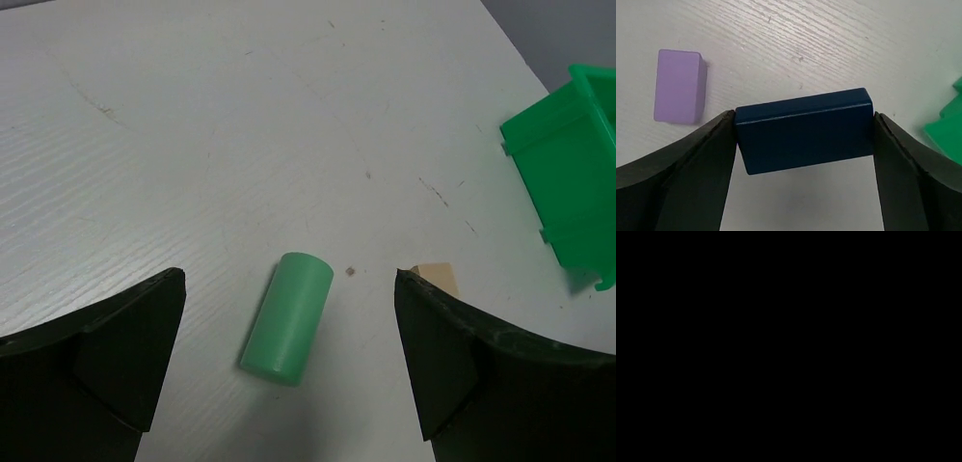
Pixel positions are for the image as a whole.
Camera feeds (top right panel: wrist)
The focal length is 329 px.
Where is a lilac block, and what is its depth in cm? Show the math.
Location: (680, 86)
Edges: (678, 124), (683, 51)
Apparent size = sqrt((683 - 678)^2 + (124 - 51)^2) = 73 px
Physical size ≈ 5.4 cm
Distance = focal length * physical size / apparent size = 329 * 5.4 / 73 = 24.3 cm
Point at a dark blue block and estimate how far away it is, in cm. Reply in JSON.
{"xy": [804, 131], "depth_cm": 13.7}
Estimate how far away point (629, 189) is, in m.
0.07
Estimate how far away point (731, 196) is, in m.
0.27
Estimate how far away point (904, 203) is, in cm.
9.4
